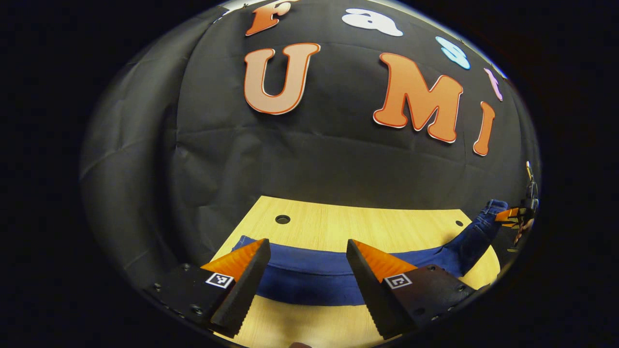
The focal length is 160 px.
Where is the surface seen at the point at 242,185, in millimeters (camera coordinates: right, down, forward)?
(-294, 41, 634)

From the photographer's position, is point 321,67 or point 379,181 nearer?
point 321,67

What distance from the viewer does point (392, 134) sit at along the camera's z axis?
0.418m

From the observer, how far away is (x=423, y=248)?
0.379 meters

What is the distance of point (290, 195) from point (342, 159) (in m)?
0.284

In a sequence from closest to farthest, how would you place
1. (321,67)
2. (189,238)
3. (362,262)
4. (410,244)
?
(362,262), (321,67), (410,244), (189,238)

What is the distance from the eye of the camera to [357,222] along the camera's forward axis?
552 mm

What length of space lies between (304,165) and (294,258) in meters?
0.346

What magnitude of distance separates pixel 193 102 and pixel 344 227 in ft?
2.609

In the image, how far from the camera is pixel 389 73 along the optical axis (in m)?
0.304

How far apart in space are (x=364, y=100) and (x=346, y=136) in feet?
0.451

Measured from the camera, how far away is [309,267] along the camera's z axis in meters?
0.335

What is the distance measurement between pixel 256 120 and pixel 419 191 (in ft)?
2.336

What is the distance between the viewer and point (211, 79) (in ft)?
1.203

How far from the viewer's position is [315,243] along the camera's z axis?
1.435 ft

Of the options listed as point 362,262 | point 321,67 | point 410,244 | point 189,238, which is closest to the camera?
point 362,262

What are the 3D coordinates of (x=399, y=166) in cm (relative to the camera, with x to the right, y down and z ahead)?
(32.2, -4.5, 48.1)

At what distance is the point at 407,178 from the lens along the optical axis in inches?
19.93

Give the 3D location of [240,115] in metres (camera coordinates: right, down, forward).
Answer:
(-0.239, -0.246, 0.465)

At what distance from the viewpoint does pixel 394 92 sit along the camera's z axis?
1.097 ft

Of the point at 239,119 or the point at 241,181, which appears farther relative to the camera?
the point at 241,181

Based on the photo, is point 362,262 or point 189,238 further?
point 189,238

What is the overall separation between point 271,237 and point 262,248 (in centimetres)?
36.0
